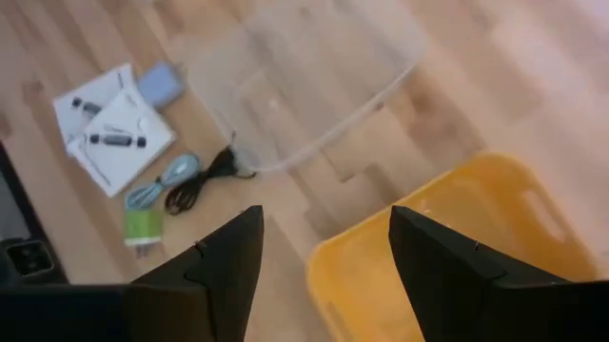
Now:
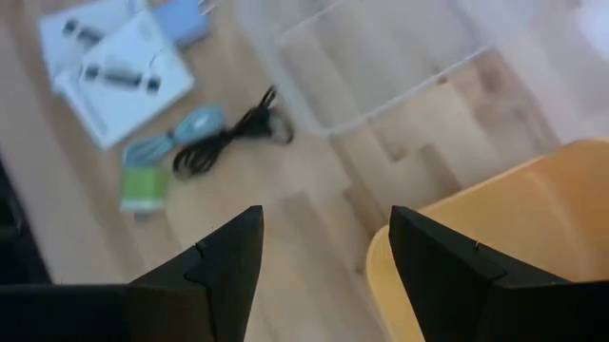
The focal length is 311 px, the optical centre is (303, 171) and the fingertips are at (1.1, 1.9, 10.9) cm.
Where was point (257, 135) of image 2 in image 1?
[226, 174]
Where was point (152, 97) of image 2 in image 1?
[141, 152]
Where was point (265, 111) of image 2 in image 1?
[230, 153]
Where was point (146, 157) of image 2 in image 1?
[142, 200]
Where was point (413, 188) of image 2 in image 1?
[361, 202]
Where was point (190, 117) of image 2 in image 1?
[173, 164]
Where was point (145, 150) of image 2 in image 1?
[141, 195]
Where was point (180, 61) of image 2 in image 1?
[160, 120]
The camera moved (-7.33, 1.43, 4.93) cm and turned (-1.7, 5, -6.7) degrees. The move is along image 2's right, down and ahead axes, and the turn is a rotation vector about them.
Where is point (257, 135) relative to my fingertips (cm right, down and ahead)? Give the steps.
Match in image 1: (226, 174)
Lens distortion: small
Without the rotation = (226, 174) rotated by (1.7, -5, 6.7) degrees = (197, 154)
Disparity in x = 197 - 257 = -60 px
Pixels from centre = 197 - 303 = -106 px
Depth = (focal length * move right - pixels from centre * move ahead) / disparity = (311 * (-7.33) - (-106) * 4.93) / (-60) = (-2279.63 - (-522.58)) / (-60) = -1757.05 / (-60) = 29.3 cm
Right of the camera = (x - centre x) * depth / focal length = (257 - 303) * 29.3 / 311 = -4.3 cm
Down from the camera = (y - centre y) * depth / focal length = (135 - 171) * 29.3 / 311 = -3.4 cm
From the fingertips = (right, down, depth) - fingertips = (-4.3, -3.4, 29.3) - (1.1, 1.9, 10.9) = (-5.4, -5.3, 18.4) cm
Is that point where the fingertips would close? no
